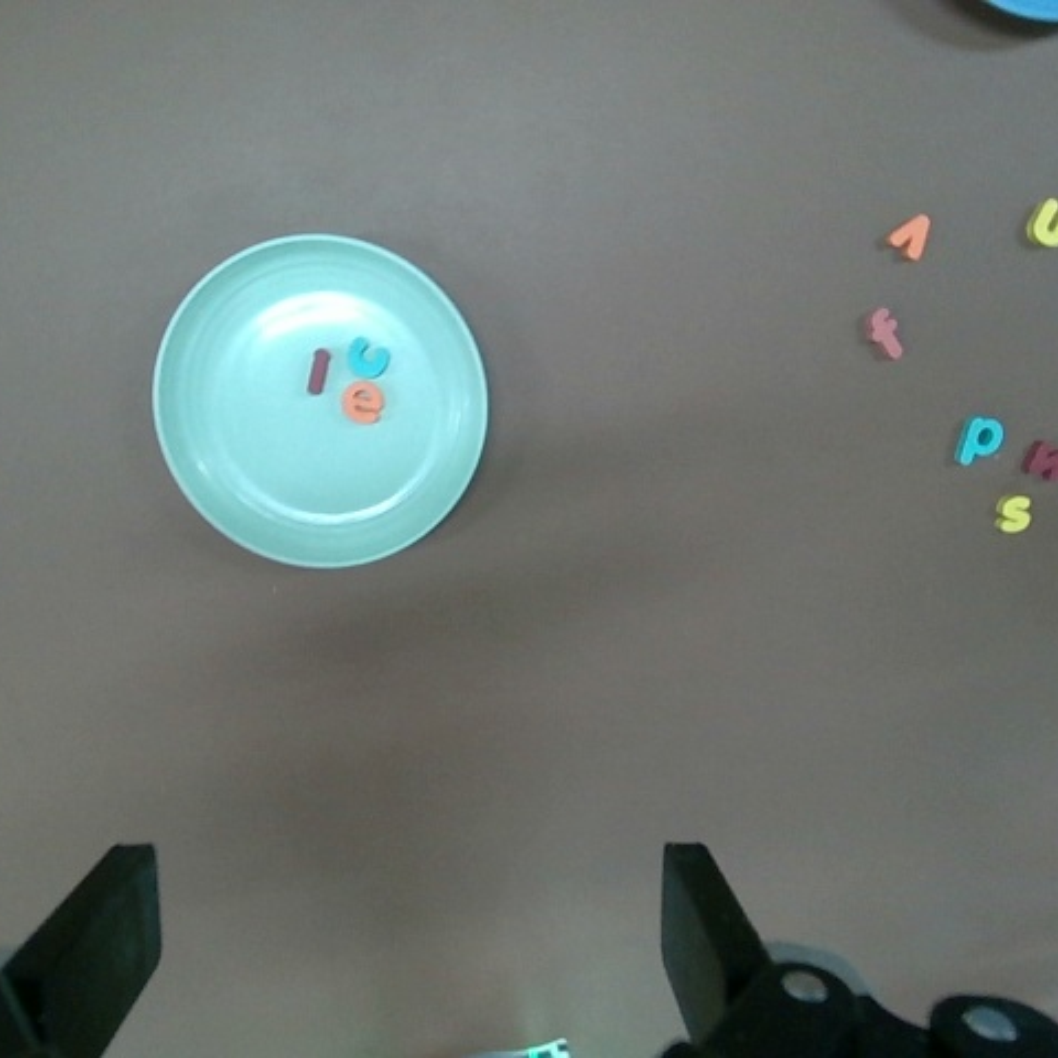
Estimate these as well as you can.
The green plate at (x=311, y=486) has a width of 0.20 m.
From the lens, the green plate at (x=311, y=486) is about 0.54 m away.
